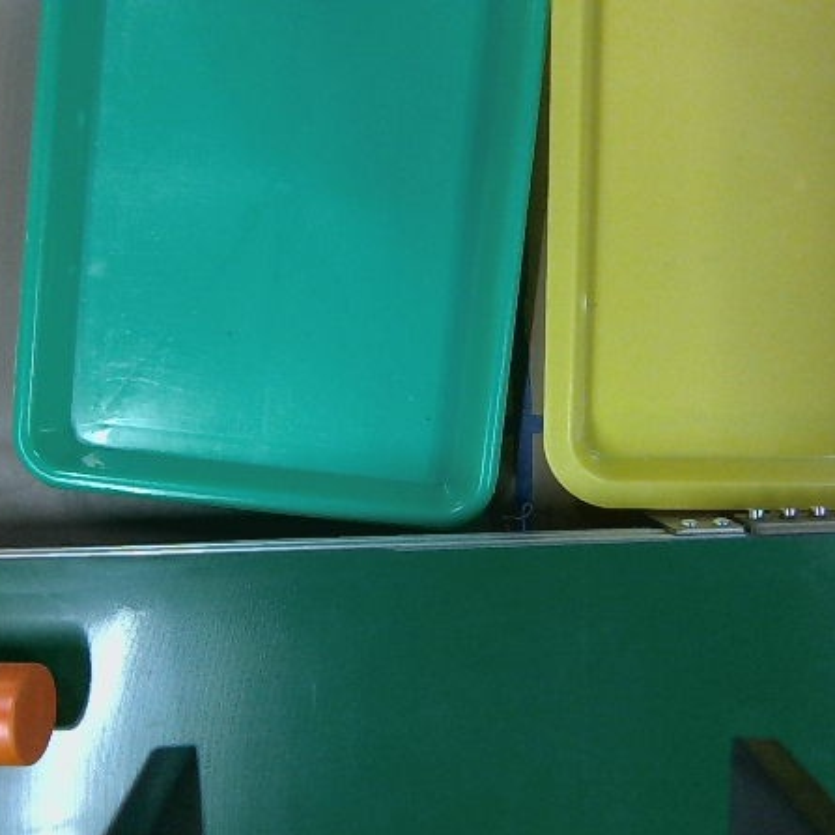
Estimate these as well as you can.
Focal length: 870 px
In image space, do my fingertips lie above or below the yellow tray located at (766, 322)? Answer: Below.
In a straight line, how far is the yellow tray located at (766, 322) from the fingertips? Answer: 367mm.
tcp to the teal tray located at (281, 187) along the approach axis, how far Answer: 317mm.
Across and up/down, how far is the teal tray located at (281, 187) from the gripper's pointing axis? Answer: Left by 73mm, up by 161mm.
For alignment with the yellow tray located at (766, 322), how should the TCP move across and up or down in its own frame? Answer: Right by 181mm, up by 91mm.
